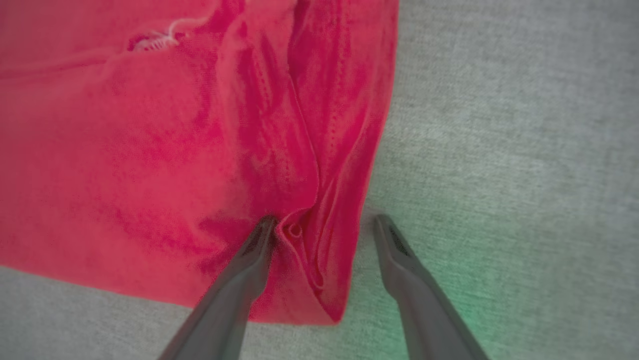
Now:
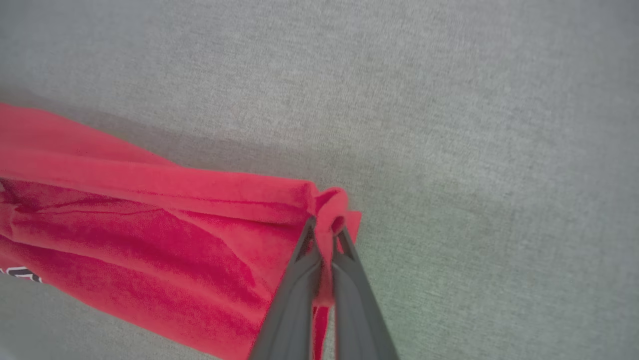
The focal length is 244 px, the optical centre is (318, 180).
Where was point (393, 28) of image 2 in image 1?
out of view
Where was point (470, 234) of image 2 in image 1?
[536, 196]
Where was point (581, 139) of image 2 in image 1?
out of view
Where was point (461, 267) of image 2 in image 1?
[524, 251]
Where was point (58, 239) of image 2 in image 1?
out of view
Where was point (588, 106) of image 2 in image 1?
out of view
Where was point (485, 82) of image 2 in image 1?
out of view
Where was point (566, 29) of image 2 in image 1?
out of view
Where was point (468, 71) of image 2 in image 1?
out of view
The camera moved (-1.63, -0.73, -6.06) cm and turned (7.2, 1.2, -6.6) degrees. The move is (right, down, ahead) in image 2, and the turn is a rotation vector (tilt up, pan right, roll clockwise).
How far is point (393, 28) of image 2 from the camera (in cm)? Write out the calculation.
Match in image 1: out of view, so can't triangulate
Depth ≈ 17.4 cm
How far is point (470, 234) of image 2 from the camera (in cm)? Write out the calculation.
Match in image 1: (536, 196)
Lens distortion: too large to triangulate
Depth ≈ 14.6 cm
